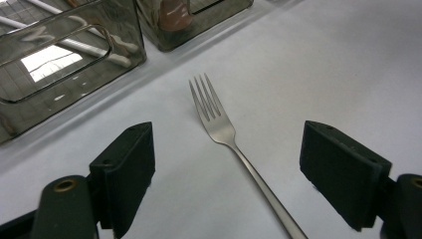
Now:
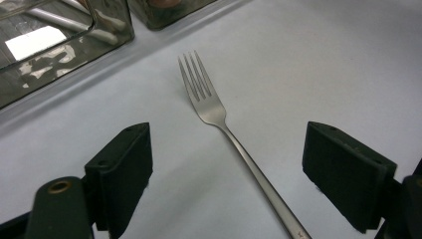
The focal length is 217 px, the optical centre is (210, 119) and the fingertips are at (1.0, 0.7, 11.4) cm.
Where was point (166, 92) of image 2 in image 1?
[177, 111]
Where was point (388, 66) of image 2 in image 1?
[391, 78]
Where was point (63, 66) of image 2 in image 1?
[81, 89]
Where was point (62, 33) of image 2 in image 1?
[84, 59]
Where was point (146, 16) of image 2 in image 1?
[158, 38]
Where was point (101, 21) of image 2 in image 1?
[116, 46]
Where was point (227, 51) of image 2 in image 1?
[235, 70]
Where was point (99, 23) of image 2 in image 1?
[114, 48]
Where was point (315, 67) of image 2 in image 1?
[320, 83]
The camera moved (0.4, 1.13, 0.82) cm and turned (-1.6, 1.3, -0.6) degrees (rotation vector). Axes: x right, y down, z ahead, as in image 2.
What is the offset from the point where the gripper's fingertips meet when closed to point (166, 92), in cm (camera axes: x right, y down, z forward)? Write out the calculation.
Same point in image 1: (177, 111)
Lens distortion: small
With the camera's turn undone = (177, 111) rotated by (1.6, -1.3, 0.6) degrees = (172, 105)
Parallax in y = 105 - 92 = 13 px
Pixels from centre = 105 - 119 = -14 px
Depth = (focal length * move down - pixels from centre * move ahead) / parallax = (217 * 1.13 - (-14) * 0.82) / 13 = (245.21 - (-11.48)) / 13 = 256.69 / 13 = 19.7 cm
Right of the camera = (x - centre x) * depth / focal length = (166 - 210) * 19.7 / 217 = -4.0 cm
Down from the camera = (y - centre y) * depth / focal length = (92 - 119) * 19.7 / 217 = -2.5 cm
Offset = (right, down, depth) - fingertips = (-4.0, -2.5, 19.7) - (1.0, 0.7, 11.4) = (-5.0, -3.2, 8.3) cm
Between the fingers? no
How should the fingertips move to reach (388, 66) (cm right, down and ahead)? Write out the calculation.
Same point in image 1: (391, 78)
Lens distortion: small, but the shift is too small to rely on once the turn is undone
Depth: about 23.3 cm
Right of the camera: about 19.4 cm
Down from the camera: about -5.8 cm
Offset = (right, down, depth) - fingertips = (19.4, -5.8, 23.3) - (1.0, 0.7, 11.4) = (18.4, -6.5, 11.9) cm
Between the fingers? no
